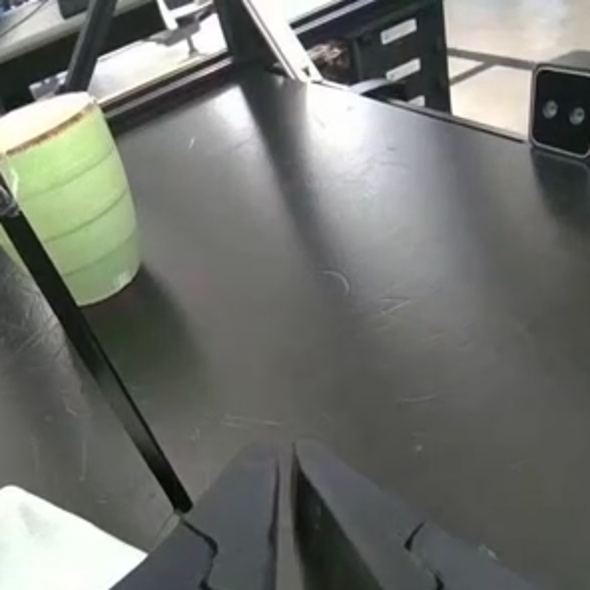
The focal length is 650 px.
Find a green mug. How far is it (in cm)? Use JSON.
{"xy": [48, 142], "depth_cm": 33.2}
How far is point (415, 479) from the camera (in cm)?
21.8
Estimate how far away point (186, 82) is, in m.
0.694
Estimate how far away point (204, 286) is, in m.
0.365
